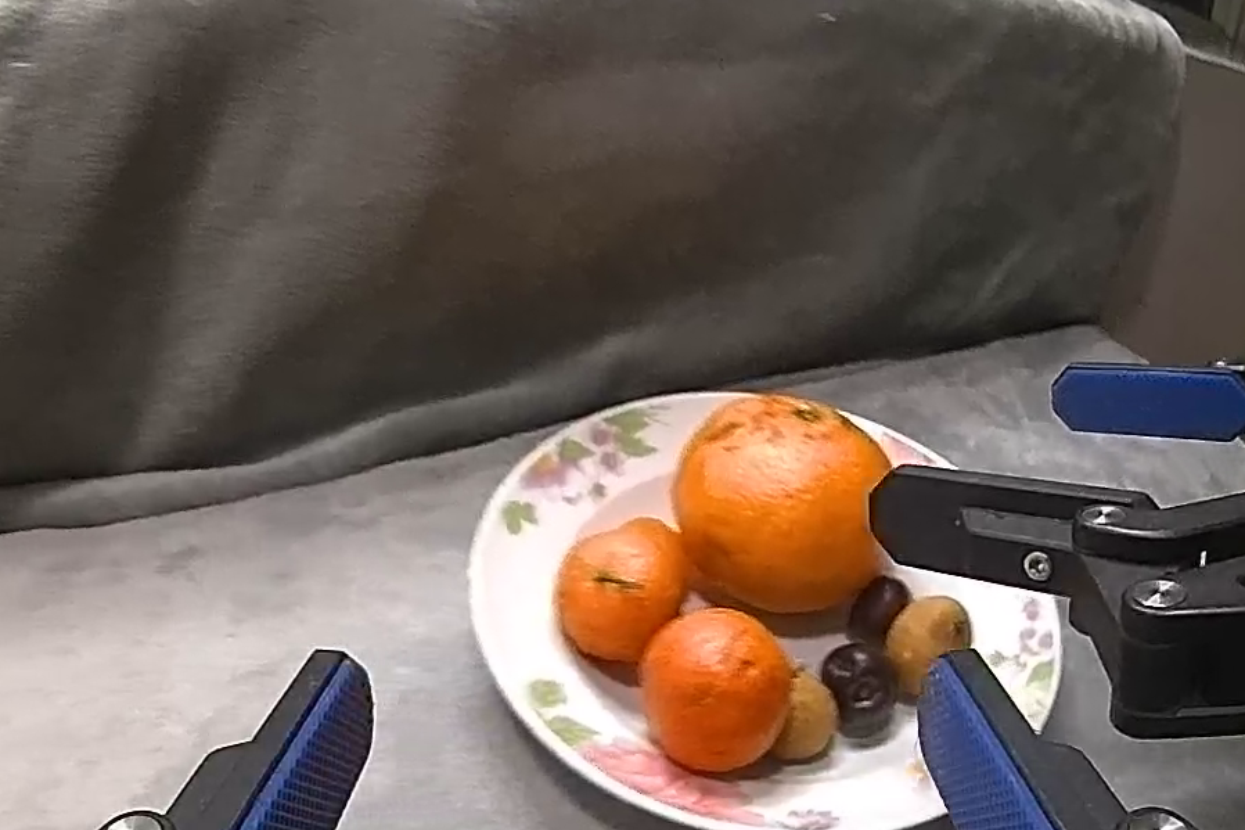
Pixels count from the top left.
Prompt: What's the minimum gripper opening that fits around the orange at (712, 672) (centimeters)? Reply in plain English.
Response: Edge to edge, the orange at (712, 672) spans 4 centimeters.

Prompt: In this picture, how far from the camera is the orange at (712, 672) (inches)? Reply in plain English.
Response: The camera sees the orange at (712, 672) at a depth of 8 inches.

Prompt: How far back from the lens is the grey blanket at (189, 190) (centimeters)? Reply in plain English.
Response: From the viewpoint of this photo, the grey blanket at (189, 190) is 24 centimeters away.

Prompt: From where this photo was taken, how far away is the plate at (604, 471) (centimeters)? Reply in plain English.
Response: From the viewpoint of this photo, the plate at (604, 471) is 29 centimeters away.

